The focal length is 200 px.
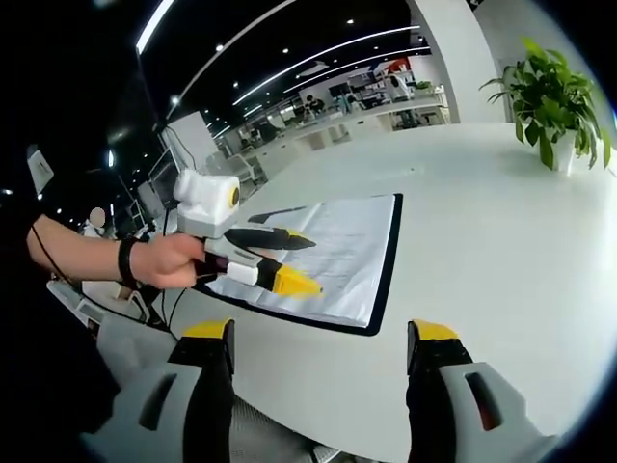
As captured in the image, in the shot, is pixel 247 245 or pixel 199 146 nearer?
pixel 247 245

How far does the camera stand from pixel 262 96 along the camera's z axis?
4.38 metres

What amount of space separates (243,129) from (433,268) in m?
5.51

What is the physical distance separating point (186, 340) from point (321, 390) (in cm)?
17.2

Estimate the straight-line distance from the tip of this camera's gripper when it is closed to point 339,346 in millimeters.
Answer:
110

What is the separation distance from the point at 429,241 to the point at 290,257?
243 mm

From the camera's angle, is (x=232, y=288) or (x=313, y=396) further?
(x=232, y=288)

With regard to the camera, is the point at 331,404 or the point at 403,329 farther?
the point at 403,329

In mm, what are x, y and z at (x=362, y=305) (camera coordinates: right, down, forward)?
(57, 84, 233)

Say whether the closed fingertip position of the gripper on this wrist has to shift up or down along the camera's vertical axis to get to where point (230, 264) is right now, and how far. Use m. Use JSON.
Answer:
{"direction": "up", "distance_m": 0.032}

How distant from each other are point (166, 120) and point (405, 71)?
20.375 ft

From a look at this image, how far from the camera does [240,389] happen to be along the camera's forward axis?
196 mm

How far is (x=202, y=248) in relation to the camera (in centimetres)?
20.5

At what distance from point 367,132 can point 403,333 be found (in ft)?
7.98

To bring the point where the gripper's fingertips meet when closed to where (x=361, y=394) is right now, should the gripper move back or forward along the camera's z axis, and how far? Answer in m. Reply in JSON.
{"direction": "forward", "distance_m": 0.028}

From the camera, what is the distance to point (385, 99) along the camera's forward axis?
3.73m

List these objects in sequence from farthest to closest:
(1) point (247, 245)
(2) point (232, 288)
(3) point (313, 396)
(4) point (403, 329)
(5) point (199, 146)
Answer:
1. (5) point (199, 146)
2. (2) point (232, 288)
3. (1) point (247, 245)
4. (4) point (403, 329)
5. (3) point (313, 396)

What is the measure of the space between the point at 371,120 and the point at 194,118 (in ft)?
13.84

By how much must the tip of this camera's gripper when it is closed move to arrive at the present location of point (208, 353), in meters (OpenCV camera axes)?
(-0.045, -0.017, -0.065)

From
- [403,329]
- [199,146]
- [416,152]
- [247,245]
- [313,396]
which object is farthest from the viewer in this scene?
[199,146]

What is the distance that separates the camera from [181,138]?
3441 millimetres

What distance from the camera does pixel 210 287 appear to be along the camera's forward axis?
1.342 ft

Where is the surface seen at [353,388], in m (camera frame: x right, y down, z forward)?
(0.038, 0.155, 0.162)

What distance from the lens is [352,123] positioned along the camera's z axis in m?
2.16

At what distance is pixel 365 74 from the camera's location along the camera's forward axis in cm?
368.3

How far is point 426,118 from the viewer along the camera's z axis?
10.375ft

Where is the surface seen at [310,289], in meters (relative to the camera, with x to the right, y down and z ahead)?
(-0.005, 0.055, 0.201)
